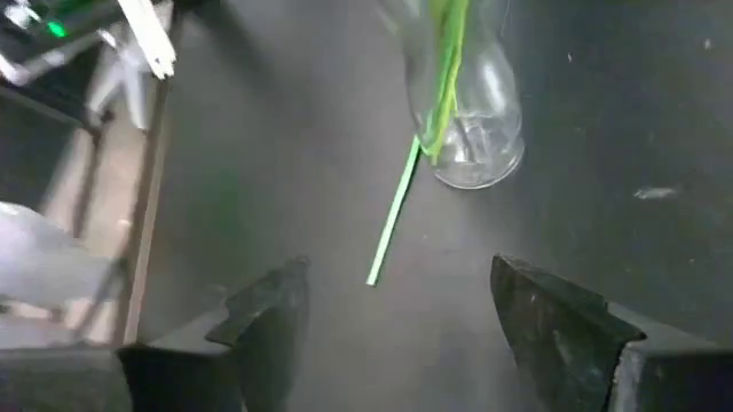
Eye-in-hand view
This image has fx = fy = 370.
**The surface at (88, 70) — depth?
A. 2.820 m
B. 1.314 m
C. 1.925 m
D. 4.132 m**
C

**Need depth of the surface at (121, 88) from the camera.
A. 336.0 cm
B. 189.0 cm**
B

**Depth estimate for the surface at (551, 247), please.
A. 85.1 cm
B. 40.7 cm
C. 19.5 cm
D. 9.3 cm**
C

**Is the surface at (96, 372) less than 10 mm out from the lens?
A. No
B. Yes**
A

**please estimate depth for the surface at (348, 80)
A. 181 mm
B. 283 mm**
B

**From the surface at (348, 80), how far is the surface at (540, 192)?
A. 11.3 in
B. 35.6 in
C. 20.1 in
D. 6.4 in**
D

